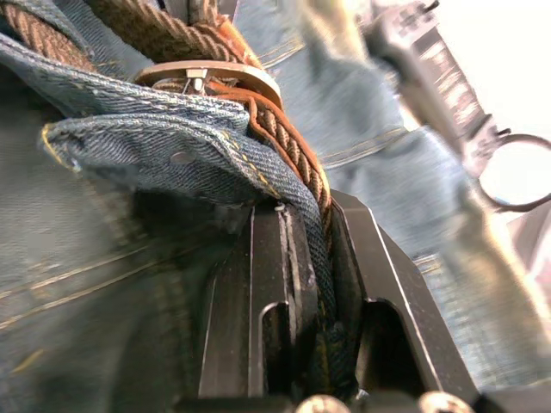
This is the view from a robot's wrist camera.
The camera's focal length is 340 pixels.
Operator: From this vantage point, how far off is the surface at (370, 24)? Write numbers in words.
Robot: Three hundred seventeen millimetres
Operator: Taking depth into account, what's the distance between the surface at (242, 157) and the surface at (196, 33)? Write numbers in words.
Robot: Forty-three millimetres
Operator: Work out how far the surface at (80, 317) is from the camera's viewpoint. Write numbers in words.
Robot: One hundred eight millimetres
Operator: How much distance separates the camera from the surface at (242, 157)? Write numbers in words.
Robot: Seventy-five millimetres
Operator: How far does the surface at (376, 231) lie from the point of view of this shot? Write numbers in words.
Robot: Seventy-one millimetres
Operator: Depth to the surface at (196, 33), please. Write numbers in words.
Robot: Ninety-two millimetres
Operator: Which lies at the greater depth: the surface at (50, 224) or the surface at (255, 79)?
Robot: The surface at (50, 224)
